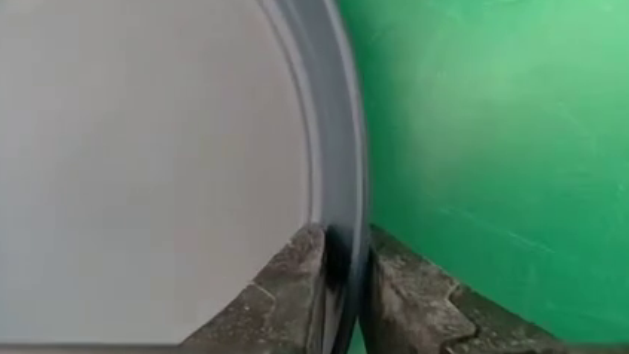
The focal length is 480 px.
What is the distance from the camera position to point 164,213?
13.8 centimetres

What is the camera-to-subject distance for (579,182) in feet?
0.395

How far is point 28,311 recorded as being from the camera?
14.9 centimetres

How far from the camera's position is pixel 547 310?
12.2 centimetres

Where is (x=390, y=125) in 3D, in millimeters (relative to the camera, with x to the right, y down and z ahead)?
(21, -14, 134)

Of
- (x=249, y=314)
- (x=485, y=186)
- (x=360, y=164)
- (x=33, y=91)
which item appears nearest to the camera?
(x=249, y=314)

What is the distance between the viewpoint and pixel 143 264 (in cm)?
14.0

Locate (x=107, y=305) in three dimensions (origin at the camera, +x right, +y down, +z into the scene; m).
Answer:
(-0.062, 0.039, 0.143)

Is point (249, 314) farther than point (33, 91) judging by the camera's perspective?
No

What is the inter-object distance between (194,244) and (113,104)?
4.9 centimetres

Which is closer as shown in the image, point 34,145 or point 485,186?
point 485,186

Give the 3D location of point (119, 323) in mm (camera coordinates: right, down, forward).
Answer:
(-58, 44, 142)

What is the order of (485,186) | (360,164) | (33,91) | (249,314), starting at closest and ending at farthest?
(249,314)
(360,164)
(485,186)
(33,91)

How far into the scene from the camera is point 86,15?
0.143 m

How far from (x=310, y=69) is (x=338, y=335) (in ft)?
0.210

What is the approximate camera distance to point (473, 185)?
12.7 centimetres

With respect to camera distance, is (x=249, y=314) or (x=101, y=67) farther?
(x=101, y=67)

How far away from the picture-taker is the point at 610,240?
118 millimetres

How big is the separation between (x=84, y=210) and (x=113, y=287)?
0.083 feet

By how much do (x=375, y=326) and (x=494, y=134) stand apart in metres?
0.064

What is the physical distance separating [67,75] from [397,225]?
110 mm

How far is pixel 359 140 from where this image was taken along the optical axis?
0.103 metres

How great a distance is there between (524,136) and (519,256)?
3.1 centimetres
